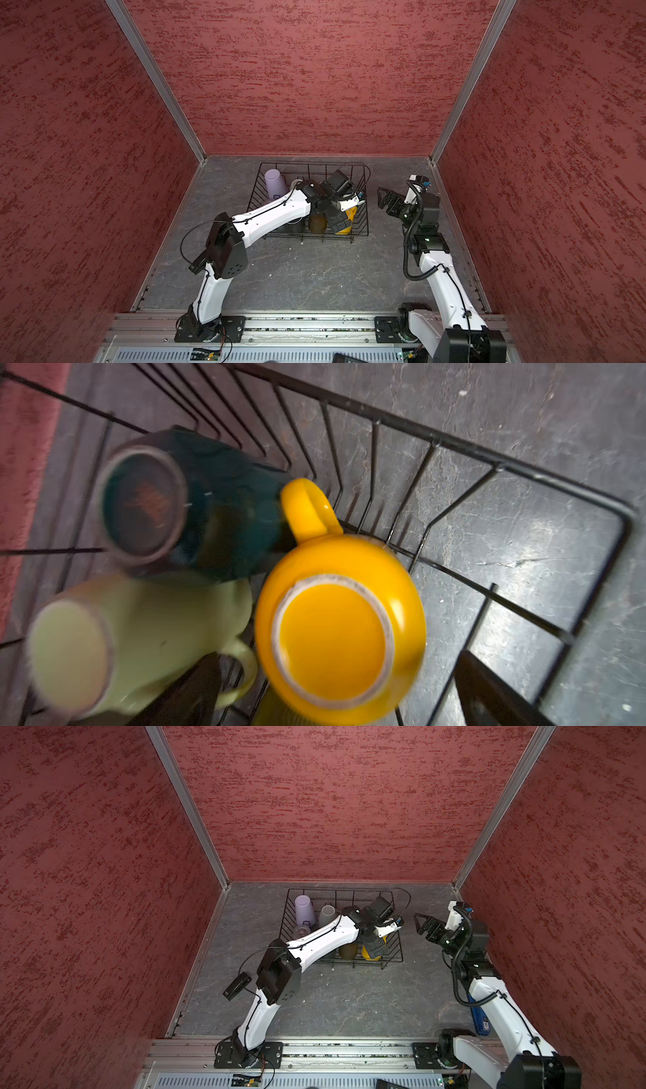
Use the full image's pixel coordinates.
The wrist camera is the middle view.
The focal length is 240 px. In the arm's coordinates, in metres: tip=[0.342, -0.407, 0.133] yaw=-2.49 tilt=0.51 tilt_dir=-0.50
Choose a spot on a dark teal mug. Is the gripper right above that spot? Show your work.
Dark teal mug: at (205, 511)
Spot straight below the gripper: (339, 660)
Gap right in the picture ≈ -0.055 m
Gap up in the picture ≈ 0.058 m
Picture right, in the arm's axes = (cos(yaw), sin(yaw)) = (cos(-2.49), sin(-2.49)) = (-0.795, -0.606)
Picture up, in the arm's axes = (-sin(yaw), cos(yaw)) = (0.606, -0.795)
Move = gap right · picture right + gap up · picture up = -0.055 · (-0.795, -0.606) + 0.058 · (0.606, -0.795) = (0.079, -0.013) m
New position = tip + move = (0.342, -0.407) + (0.079, -0.013) = (0.421, -0.420) m
Length of the move = √(0.079² + (-0.013)²) = 0.080 m
Lined up (within 0.02 m)? 0.080 ≥ 0.02, so no
